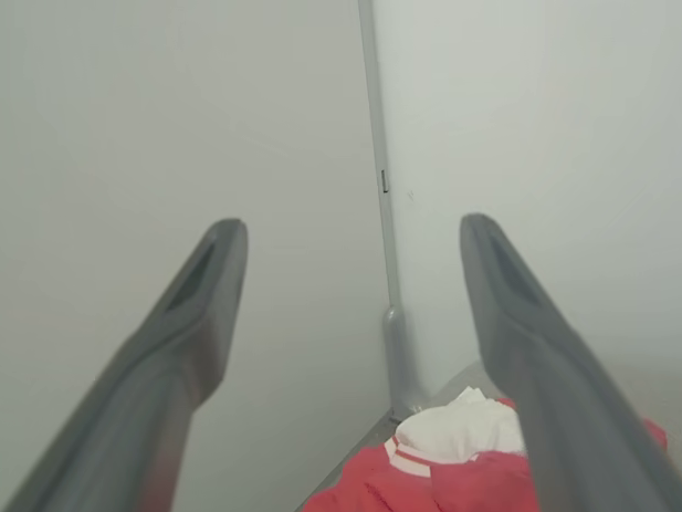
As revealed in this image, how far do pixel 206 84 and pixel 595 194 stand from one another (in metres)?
0.48

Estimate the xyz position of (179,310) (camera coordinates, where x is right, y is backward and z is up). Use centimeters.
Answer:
(-2.5, -8.6, -0.8)

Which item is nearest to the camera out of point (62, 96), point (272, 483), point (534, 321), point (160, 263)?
point (534, 321)

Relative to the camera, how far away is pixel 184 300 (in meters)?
0.09

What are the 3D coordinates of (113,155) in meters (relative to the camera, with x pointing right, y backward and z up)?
(-0.201, -0.484, 0.090)

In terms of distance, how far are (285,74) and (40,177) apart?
0.998ft

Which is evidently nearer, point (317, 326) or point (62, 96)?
point (62, 96)

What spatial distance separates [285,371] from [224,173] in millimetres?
271

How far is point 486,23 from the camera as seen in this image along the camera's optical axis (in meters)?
0.66

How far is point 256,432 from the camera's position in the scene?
26.96 inches

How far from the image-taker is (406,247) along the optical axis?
877 mm

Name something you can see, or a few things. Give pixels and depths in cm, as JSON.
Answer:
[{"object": "grey strip", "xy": [374, 91], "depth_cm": 77.8}]

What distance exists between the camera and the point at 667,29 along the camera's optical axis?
0.54m

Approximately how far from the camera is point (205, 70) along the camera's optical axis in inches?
21.55

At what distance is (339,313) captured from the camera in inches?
30.84

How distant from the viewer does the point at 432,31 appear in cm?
71.0

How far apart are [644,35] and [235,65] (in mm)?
453

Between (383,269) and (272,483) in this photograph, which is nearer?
(272,483)
